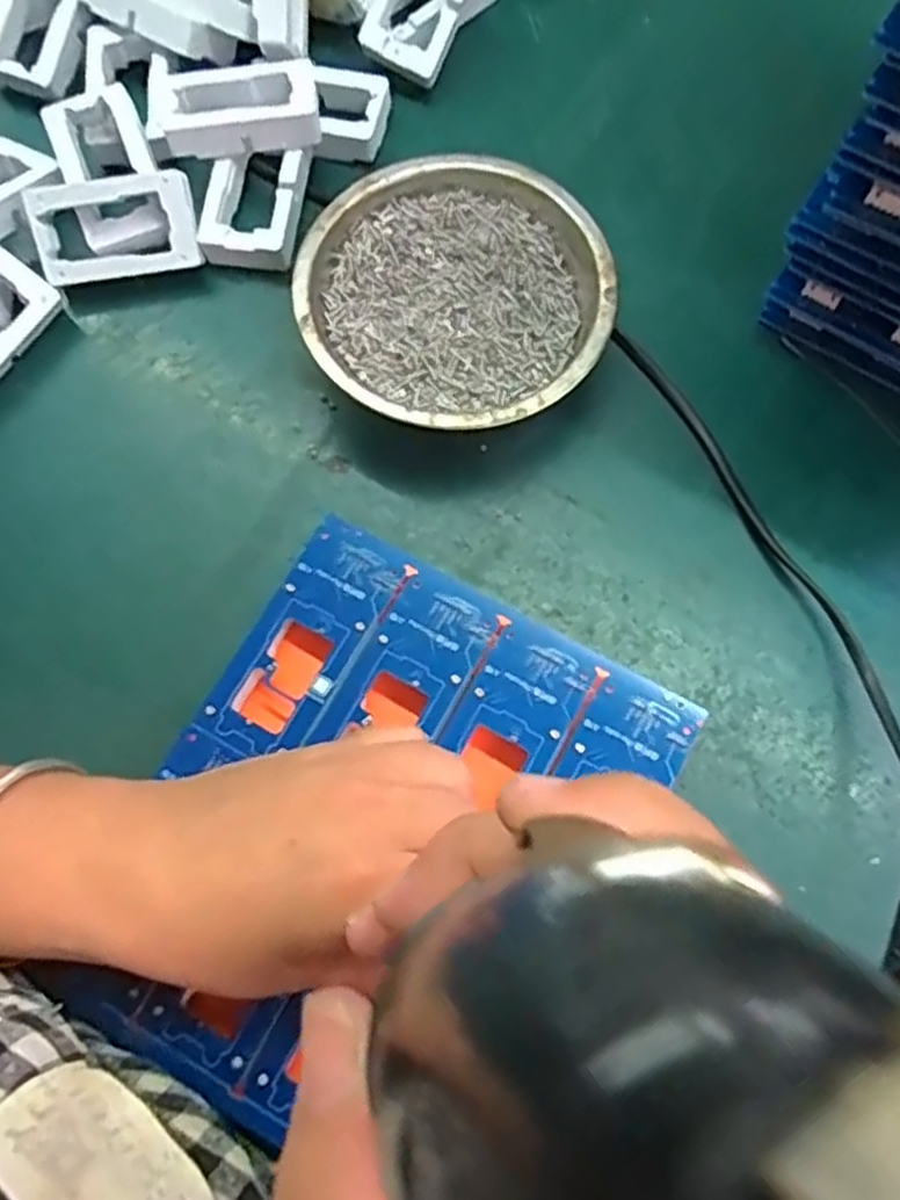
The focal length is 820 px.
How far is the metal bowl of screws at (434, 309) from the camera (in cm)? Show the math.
Edge pixels: (291, 293), (618, 293)
True span: about 14.1 cm
Apparent span = 618 - 291 = 327 px
Depth = focal length * true span / apparent span = 820 * 14.1 / 327 = 35.4 cm
